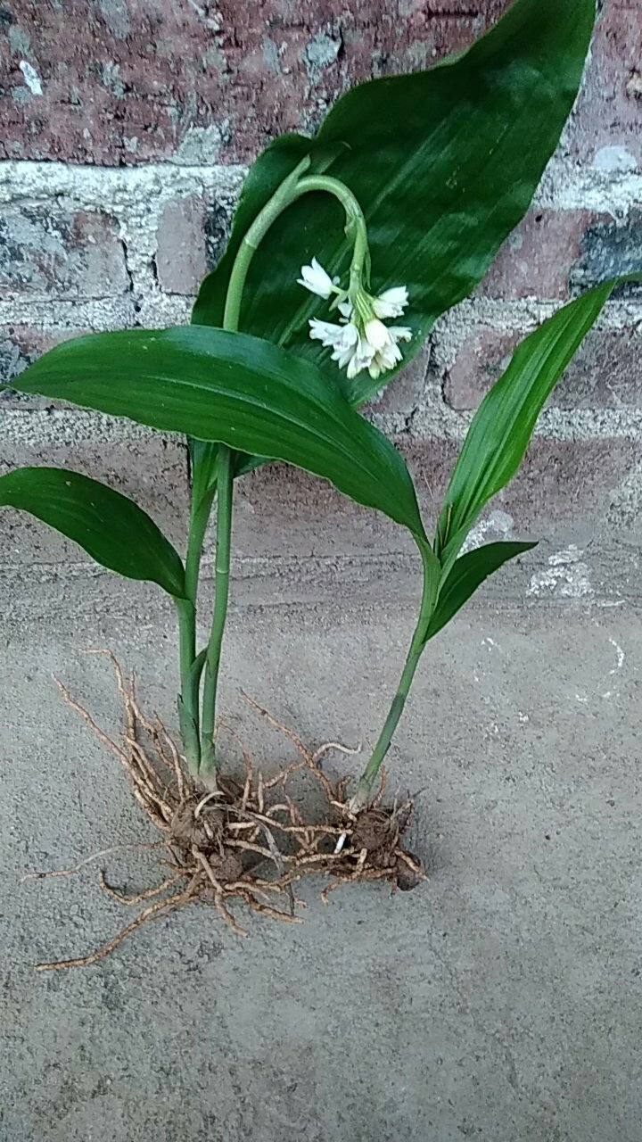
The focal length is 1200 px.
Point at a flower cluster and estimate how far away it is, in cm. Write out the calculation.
Pixel: (358, 323)
Edge pixels: (301, 268), (398, 363)
Apparent size = √((398 - 301)² + (363 - 268)²) = 136 px
Real size ≈ 7.0 cm
Distance = focal length · real size / apparent size = 1200 · 7.0 / 136 = 61.8 cm
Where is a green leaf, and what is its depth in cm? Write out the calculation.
Pixel: (231, 404)
Edge pixels: (56, 346), (409, 476)
Apparent size = √((409 - 56)² + (476 - 346)²) = 376 px
Real size ≈ 18.5 cm
Distance = focal length · real size / apparent size = 1200 · 18.5 / 376 = 59.0 cm
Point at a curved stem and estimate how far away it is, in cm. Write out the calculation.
Pixel: (226, 455)
Edge pixels: (203, 774), (308, 158)
Apparent size = √((308 - 203)² + (774 - 158)²) = 625 px
Real size ≈ 32.1 cm
Distance = focal length · real size / apparent size = 1200 · 32.1 / 625 = 61.6 cm
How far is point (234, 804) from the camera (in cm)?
82.9
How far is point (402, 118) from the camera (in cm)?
64.7
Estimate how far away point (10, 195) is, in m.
0.716
